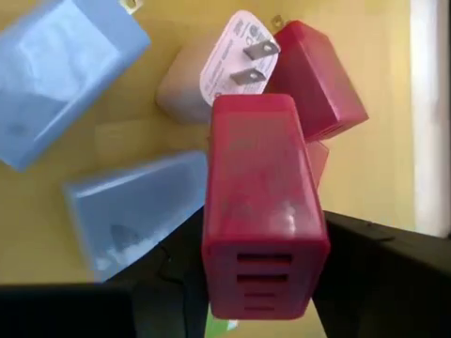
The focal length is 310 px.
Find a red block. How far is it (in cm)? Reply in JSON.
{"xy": [265, 242], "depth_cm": 6.3}
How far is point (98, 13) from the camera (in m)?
0.085
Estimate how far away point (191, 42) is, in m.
0.144
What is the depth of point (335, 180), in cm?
23.1
